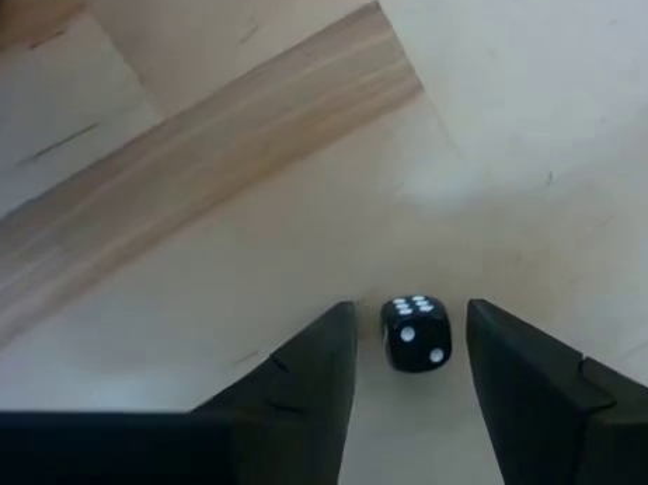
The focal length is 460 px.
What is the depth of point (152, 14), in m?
0.092
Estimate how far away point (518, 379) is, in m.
0.077
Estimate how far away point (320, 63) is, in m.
0.099
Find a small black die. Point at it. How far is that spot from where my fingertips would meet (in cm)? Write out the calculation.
Where the fingertips would meet: at (416, 316), depth ≈ 11.0 cm
Small black die: at (413, 314), depth ≈ 10.4 cm
Forward = object depth - fingertip depth = 10.4 - 11.0 = -0.6 cm
Right of the fingertips ≈ -0.1 cm
Down from the fingertips ≈ -0.1 cm
Total distance = √(forward² + right² + down²) = √((-0.6)² + (-0.1)² + (-0.1)²) = 0.6 cm
